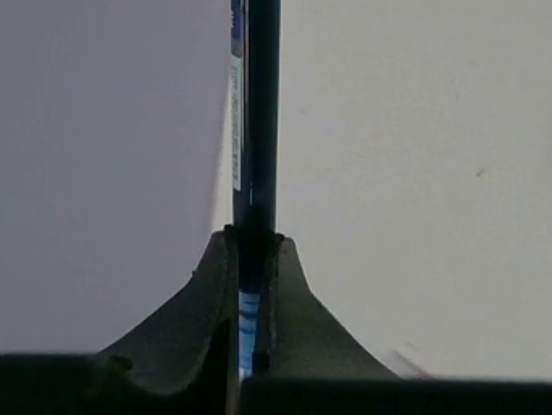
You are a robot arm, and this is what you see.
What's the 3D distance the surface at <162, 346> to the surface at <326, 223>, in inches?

16.5 inches

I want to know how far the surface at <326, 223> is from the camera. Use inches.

19.7 inches

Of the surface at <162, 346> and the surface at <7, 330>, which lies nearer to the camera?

The surface at <162, 346>

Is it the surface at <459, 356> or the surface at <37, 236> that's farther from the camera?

The surface at <37, 236>

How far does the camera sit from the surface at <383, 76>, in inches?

17.0 inches

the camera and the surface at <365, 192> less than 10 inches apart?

Nope

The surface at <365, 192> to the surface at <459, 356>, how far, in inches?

5.2 inches

